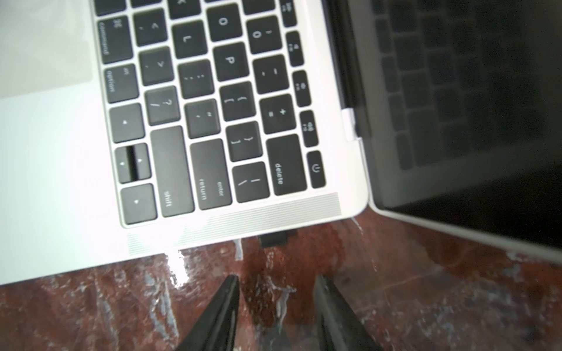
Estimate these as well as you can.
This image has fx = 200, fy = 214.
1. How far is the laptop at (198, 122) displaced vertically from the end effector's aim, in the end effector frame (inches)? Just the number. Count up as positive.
2.6
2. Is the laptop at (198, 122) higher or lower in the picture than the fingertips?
higher
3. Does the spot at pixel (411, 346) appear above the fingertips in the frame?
no
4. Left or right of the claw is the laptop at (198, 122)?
left
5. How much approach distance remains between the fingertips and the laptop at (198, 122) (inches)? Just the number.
1.4
